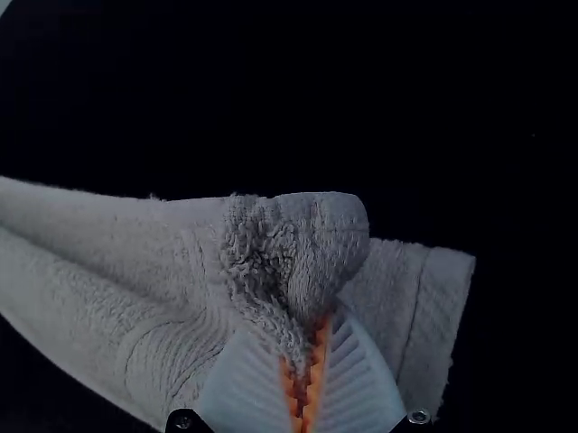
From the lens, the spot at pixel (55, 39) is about 39 centimetres away.
